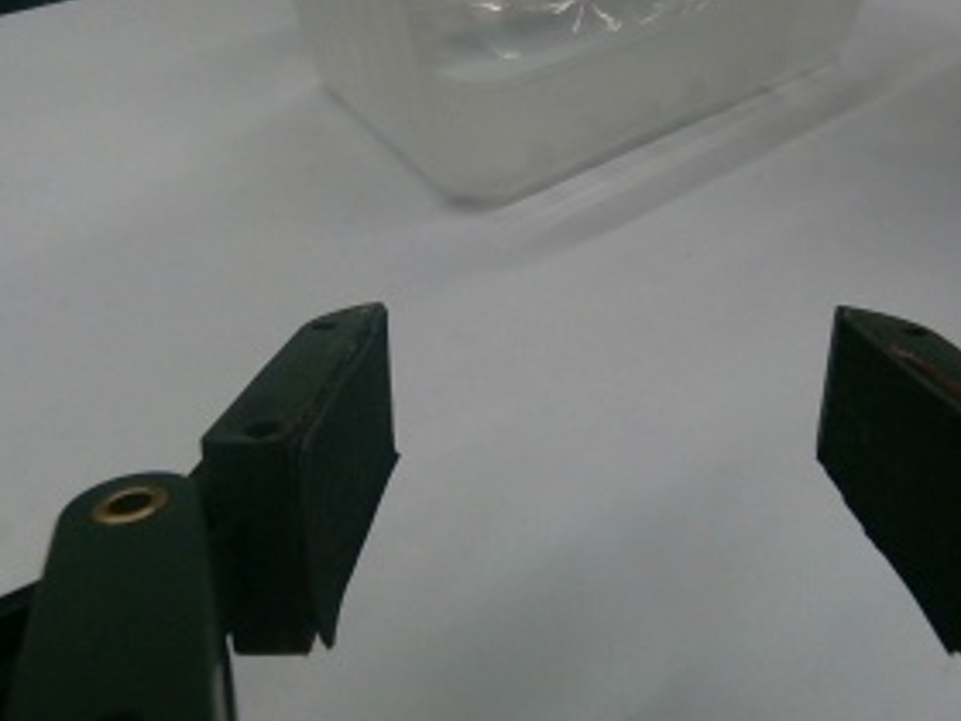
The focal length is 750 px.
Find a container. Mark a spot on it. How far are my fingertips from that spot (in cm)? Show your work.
Where the fingertips would meet: at (599, 366), depth ≈ 11.4 cm
Container: at (622, 49), depth ≈ 24.7 cm
Forward = object depth − fingertip depth = 24.7 − 11.4 = 13.3 cm
Right of the fingertips ≈ 1.9 cm
Down from the fingertips ≈ -9.6 cm
Straight-line distance = √(forward² + right² + down²) = √(13.3² + 1.9² + (-9.6)²) = 16.5 cm
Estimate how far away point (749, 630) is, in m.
0.162
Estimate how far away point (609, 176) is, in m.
0.277
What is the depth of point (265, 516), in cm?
7.0
